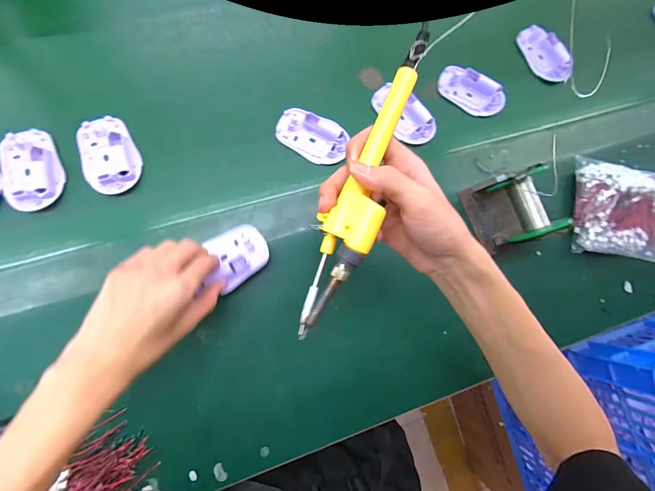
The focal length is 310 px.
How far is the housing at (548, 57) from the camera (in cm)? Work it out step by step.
Edge pixels: (531, 25), (563, 82)
Actual size: about 10.1 cm
Size in the image = sqrt((563 - 531)^2 + (82 - 25)^2) = 65 px
Depth = focal length * actual size / size in the image = 310 * 10.1 / 65 = 48.2 cm
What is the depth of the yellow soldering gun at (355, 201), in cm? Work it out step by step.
Edge pixels: (427, 25), (300, 339)
Actual size: about 25.8 cm
Size in the image = sqrt((427 - 300)^2 + (339 - 25)^2) = 339 px
Depth = focal length * actual size / size in the image = 310 * 25.8 / 339 = 23.6 cm
